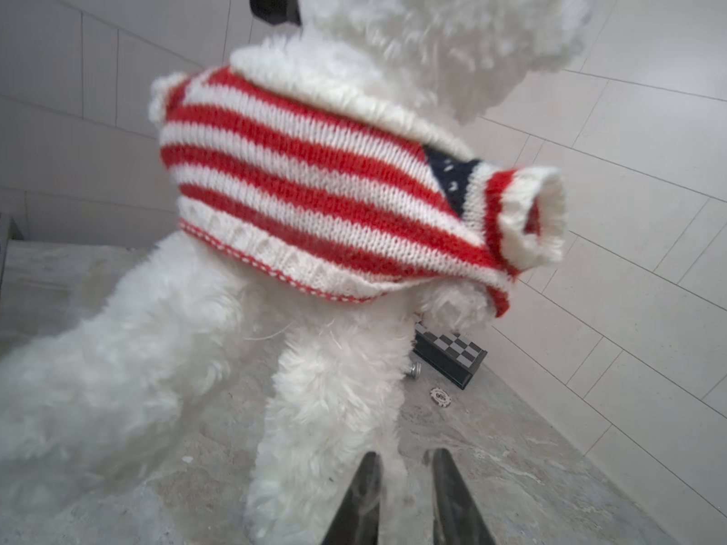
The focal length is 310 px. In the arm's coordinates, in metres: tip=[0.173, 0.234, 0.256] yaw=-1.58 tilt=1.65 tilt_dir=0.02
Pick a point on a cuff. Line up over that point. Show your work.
Cuff: pixel (541, 212)
Spot straight below the gripper: below the image
Offset right in the image ≈ 0.030 m
Offset up in the image ≈ 0.056 m
Image right, in the arm's axes = (cos(yaw), sin(yaw)) = (cos(-1.58), sin(-1.58)) = (-0.009, -1.000)
Image up, in the arm's axes = (-sin(yaw), cos(yaw)) = (1.000, -0.009)
Move = offset right * image right + offset up * image up = 0.030 * (-0.009, -1.000) + 0.056 * (1.000, -0.009) = (0.056, -0.031) m
Target = tip + move = (0.173, 0.234) + (0.056, -0.031) = (0.229, 0.203) m
Length of the move = sqrt(0.056^2 + (-0.031)^2) = 0.064 m
Lined up before moving (within 0.02 m)? 0.064 >= 0.02, so no
